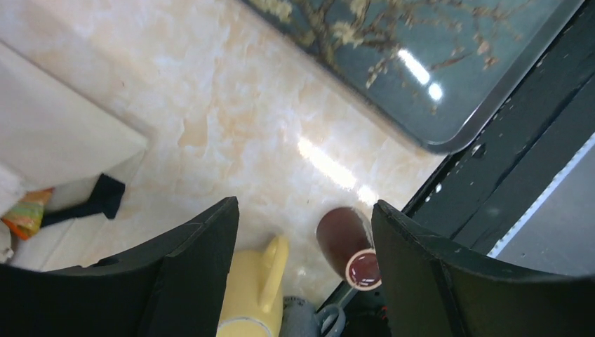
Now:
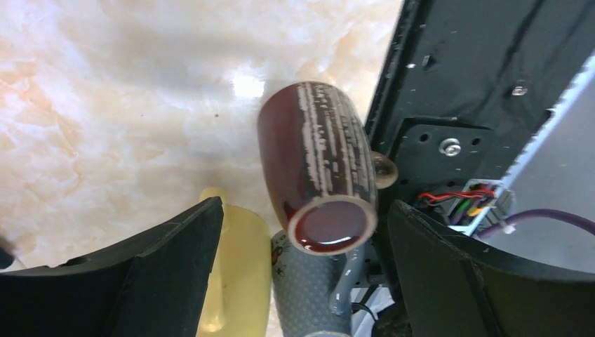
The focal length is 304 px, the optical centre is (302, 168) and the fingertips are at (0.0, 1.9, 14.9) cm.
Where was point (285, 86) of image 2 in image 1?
[348, 206]
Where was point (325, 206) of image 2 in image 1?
[364, 255]
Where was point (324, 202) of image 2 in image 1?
[364, 253]
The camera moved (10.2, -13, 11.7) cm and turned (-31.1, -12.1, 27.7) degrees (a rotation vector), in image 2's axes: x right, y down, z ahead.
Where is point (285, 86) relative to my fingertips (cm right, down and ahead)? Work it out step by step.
Same point in image 1: (348, 206)
Lens distortion: small
Corrected for the turn = (348, 206) rotated by (31.1, 12.1, -27.7) degrees = (395, -14)
Shift in x = 395 - 285 = 110 px
Pixels from centre = 395 - 302 = 93 px
Depth = (focal length × move right - pixels from centre × move ahead) / shift = (304 × 10.2 - 93 × 11.7) / 110 = (3100.8 - 1088.1) / 110 = 2012.7 / 110 = 18.3 cm
Right of the camera = (x - centre x) × depth / focal length = (285 - 302) × 18.3 / 304 = -1.0 cm
Down from the camera = (y - centre y) × depth / focal length = (86 - 168) × 18.3 / 304 = -4.9 cm
From the fingertips = (right, down, depth) - fingertips = (-1.0, -4.9, 18.3) - (0.0, 1.9, 14.9) = (-1.0, -6.8, 3.4) cm
Between the fingers? no
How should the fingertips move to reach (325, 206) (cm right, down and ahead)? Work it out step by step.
Same point in image 1: (364, 255)
Lens distortion: small
Corrected for the turn = (364, 255) rotated by (31.1, 12.1, -27.7) degrees = (432, 31)
Shift in y = 31 - 206 = -175 px
Pixels from centre = 31 - 168 = -137 px
Depth = (focal length × move down - pixels from centre × move ahead) / shift = (304 × (-13) - (-137) × 11.7) / (-175) = (-3952 - (-1602.9)) / (-175) = -2349.1 / (-175) = 13.4 cm
Right of the camera = (x - centre x) × depth / focal length = (325 - 302) × 13.4 / 304 = 1.0 cm
Down from the camera = (y - centre y) × depth / focal length = (206 - 168) × 13.4 / 304 = 1.7 cm
From the fingertips = (right, down, depth) - fingertips = (1.0, 1.7, 13.4) - (0.0, 1.9, 14.9) = (1.0, -0.2, -1.5) cm
Between the fingers? maybe
